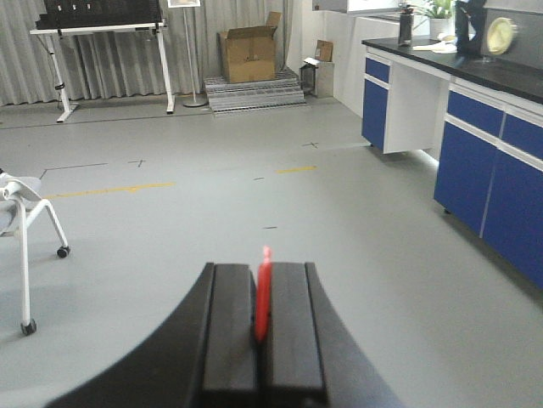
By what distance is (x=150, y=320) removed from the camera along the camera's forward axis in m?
1.551

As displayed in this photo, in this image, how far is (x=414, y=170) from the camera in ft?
8.731

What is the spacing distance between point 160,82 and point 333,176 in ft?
8.959

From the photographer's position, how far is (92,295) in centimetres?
169.2

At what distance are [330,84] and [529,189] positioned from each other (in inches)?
119.71

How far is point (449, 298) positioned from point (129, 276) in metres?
1.287

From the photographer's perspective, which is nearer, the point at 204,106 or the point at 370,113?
the point at 370,113

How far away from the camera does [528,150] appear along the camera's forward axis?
1493 mm

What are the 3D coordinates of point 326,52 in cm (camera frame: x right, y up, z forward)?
(64.8, 134.8, 425.0)

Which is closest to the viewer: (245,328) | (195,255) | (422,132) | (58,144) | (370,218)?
(245,328)

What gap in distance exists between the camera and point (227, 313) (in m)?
0.093

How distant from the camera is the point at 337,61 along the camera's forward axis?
4.175 m

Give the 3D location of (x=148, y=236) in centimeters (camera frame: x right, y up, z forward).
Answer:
(-56.2, -25.2, 206.7)

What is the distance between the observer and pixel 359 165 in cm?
276.6

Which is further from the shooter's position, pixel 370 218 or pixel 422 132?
pixel 422 132

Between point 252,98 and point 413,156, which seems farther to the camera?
point 252,98

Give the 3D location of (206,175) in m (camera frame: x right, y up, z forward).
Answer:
(-0.361, 0.065, 2.716)

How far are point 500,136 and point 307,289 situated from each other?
70.16 inches

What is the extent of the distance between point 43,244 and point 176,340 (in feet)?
7.351

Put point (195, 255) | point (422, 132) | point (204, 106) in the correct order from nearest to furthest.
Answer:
point (195, 255), point (422, 132), point (204, 106)

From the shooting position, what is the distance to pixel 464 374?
1.294m

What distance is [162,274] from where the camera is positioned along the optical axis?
1790 mm

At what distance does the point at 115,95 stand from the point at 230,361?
4894 millimetres
